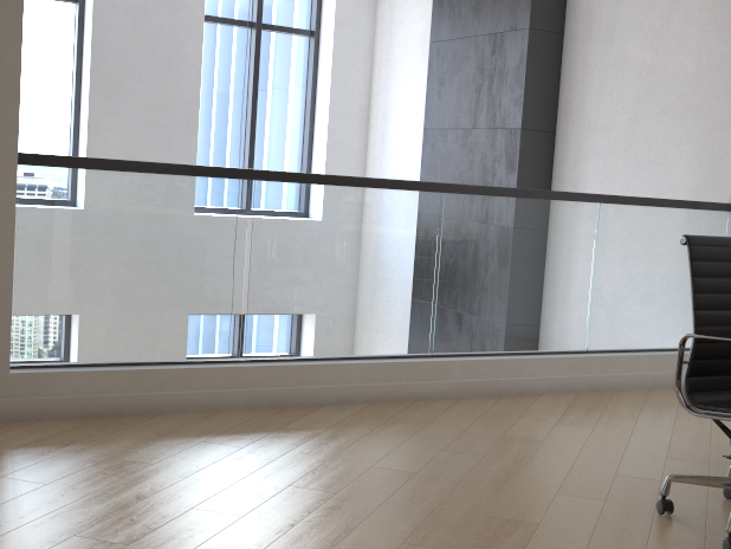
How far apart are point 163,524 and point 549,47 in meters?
5.42

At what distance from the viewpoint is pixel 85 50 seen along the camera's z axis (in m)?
9.67

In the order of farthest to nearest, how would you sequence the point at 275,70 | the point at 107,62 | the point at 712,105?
the point at 275,70
the point at 107,62
the point at 712,105

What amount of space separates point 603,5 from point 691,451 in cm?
388

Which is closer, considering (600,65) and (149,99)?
(600,65)

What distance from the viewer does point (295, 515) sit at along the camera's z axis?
345cm

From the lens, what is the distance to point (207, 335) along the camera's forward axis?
4.88 m

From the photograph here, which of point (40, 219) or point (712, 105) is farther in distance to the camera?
point (712, 105)

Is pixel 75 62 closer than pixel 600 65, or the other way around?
pixel 600 65

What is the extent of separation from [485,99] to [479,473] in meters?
4.64

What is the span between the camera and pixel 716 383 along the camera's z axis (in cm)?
358

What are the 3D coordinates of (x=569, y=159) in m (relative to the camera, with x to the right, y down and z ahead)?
(1.51, -0.85, 7.67)

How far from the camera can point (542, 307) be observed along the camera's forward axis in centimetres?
568

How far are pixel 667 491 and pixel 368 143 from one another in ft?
24.5

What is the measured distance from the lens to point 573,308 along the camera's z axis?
5773 millimetres

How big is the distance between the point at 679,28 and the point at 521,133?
1.48 meters

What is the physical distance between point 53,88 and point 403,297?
5.75 metres

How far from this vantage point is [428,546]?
322cm

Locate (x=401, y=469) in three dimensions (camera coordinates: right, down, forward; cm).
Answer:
(14, 75, 405)

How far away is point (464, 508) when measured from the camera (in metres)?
3.61

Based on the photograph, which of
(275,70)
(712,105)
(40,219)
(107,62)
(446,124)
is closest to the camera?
(40,219)

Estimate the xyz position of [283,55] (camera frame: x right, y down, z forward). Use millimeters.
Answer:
(-825, -2225, 10733)

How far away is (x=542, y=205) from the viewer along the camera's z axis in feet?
18.4
